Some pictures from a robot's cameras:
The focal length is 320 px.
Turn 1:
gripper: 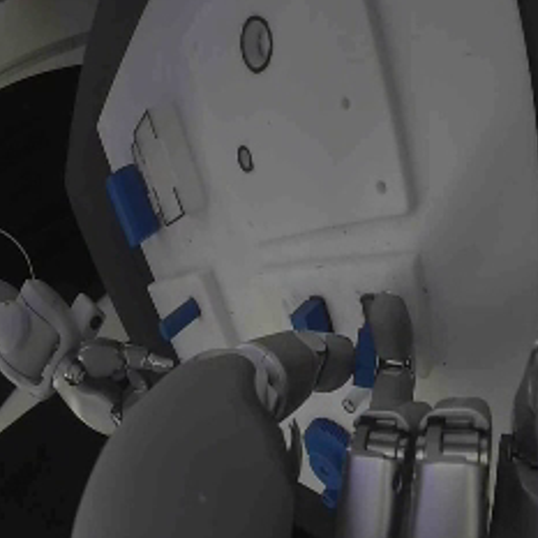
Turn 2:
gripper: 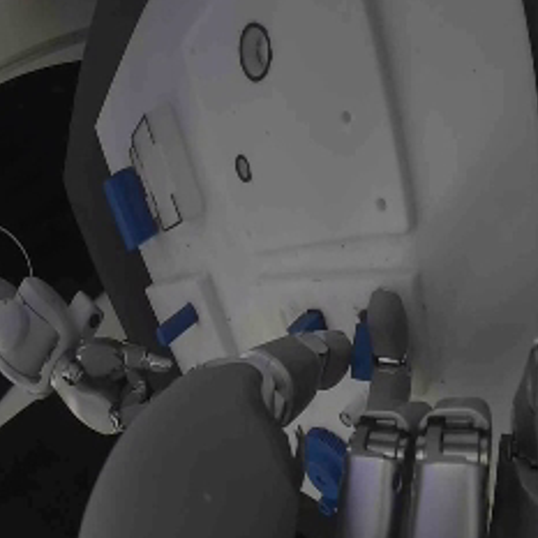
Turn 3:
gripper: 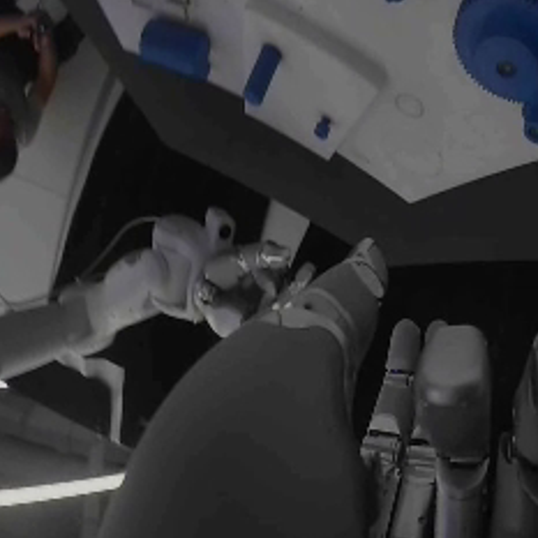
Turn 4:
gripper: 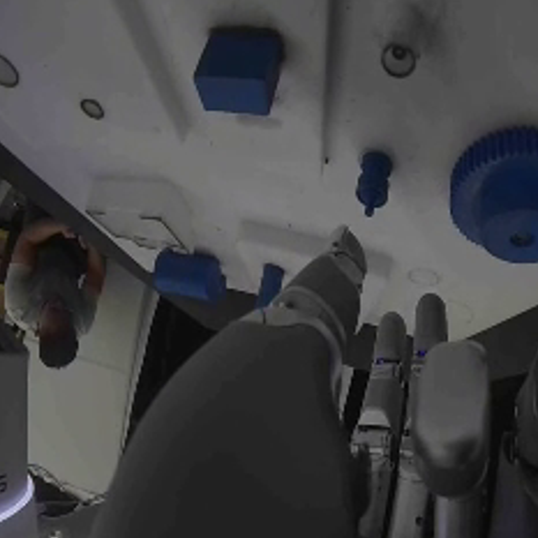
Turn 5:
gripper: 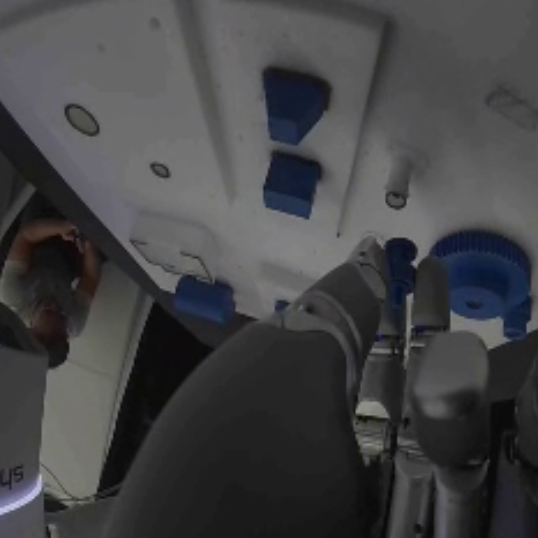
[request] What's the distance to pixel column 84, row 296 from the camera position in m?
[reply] 1.451
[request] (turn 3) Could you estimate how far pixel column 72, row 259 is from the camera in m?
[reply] 1.509
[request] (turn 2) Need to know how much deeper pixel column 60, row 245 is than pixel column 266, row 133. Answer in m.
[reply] 1.134
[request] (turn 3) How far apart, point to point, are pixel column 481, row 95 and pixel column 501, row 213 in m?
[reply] 0.154
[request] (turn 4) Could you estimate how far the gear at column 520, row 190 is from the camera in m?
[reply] 0.092
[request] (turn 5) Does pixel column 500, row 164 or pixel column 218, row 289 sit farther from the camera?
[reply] pixel column 218, row 289
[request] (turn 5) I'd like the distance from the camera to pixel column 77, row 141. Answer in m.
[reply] 0.181
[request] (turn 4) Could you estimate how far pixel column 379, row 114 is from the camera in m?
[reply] 0.113
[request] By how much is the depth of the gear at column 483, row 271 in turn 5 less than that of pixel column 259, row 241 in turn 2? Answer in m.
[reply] 0.047
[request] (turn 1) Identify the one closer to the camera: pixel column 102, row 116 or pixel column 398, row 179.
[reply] pixel column 398, row 179
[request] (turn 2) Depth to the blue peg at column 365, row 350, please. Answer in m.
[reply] 0.135
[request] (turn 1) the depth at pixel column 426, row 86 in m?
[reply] 0.105
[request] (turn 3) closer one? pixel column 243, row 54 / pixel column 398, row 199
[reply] pixel column 243, row 54
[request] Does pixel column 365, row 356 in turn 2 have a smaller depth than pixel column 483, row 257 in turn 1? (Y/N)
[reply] N
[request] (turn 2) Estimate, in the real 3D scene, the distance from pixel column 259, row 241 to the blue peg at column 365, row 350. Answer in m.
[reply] 0.083
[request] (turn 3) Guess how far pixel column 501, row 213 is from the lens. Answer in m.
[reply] 0.279
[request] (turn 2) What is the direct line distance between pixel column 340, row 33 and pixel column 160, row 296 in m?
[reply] 0.289
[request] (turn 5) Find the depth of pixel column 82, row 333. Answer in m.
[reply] 1.603
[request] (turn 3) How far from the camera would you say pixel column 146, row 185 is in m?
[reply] 1.453
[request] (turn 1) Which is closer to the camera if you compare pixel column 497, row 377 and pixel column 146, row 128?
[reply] pixel column 497, row 377
